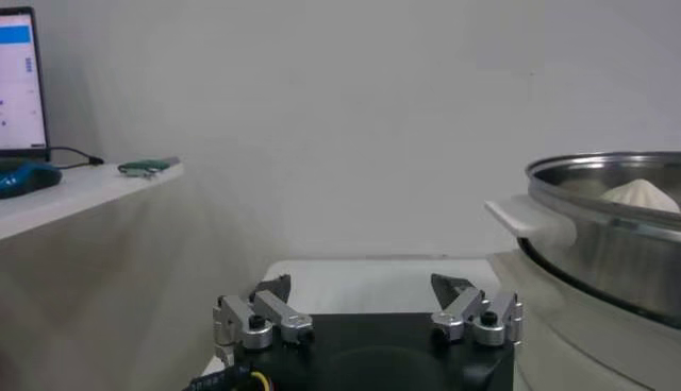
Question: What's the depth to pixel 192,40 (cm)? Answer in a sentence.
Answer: The distance between the lens and pixel 192,40 is 61.8 cm.

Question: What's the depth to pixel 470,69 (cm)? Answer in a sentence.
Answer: The distance between the lens and pixel 470,69 is 57.6 cm.

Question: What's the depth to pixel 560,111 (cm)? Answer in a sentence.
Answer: The distance between the lens and pixel 560,111 is 57.7 cm.

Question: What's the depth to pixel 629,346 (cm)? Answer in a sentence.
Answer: The distance between the lens and pixel 629,346 is 23.8 cm.

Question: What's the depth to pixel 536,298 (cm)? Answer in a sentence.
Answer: The distance between the lens and pixel 536,298 is 29.3 cm.

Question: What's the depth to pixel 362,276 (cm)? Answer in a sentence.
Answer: The distance between the lens and pixel 362,276 is 61.1 cm.

